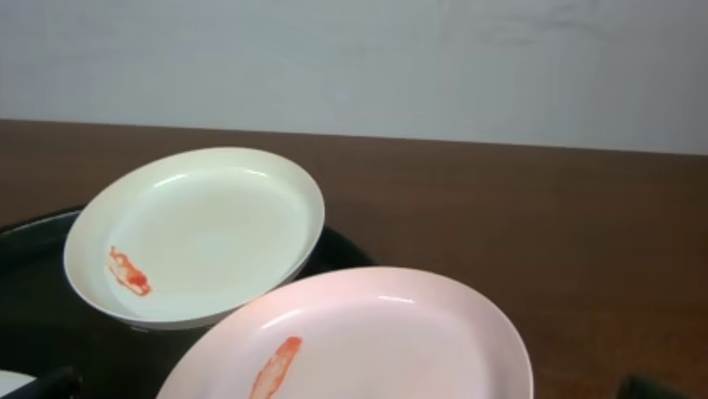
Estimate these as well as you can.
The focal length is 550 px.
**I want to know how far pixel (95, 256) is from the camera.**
It's roughly 39 cm from the lens.

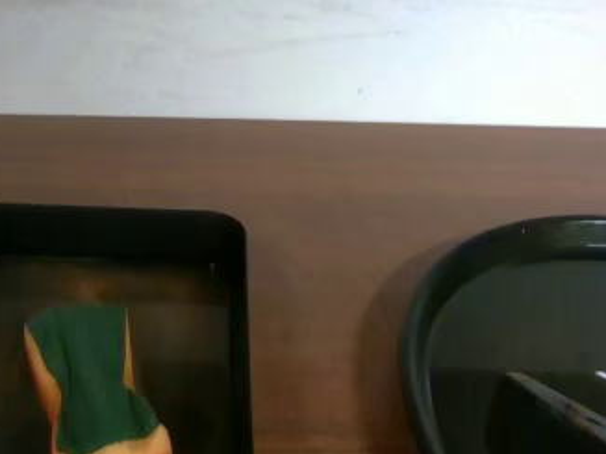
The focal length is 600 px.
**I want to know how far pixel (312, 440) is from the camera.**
It's roughly 30 cm from the lens.

